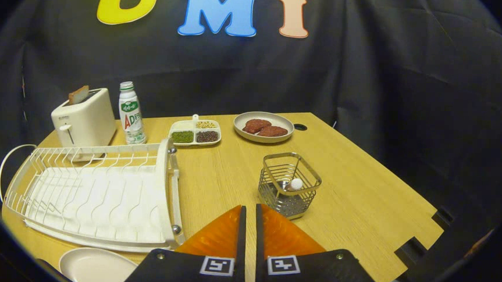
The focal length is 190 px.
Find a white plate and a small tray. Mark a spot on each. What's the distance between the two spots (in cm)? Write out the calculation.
White plate: pixel (278, 121), depth ≈ 35.5 cm
Small tray: pixel (182, 125), depth ≈ 32.1 cm
Difference in the image plane ≈ 17.3 cm
Depth difference = 35.5 - 32.1 = 3.4 cm
Distance = √(difference in the image plane² + depth difference²) = √(17.3² + 3.4²) = 17.6 cm
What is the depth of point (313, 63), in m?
0.481
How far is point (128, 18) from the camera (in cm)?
28.8
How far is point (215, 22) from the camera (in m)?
0.369
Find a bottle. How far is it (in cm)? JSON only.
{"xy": [131, 117], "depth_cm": 23.1}
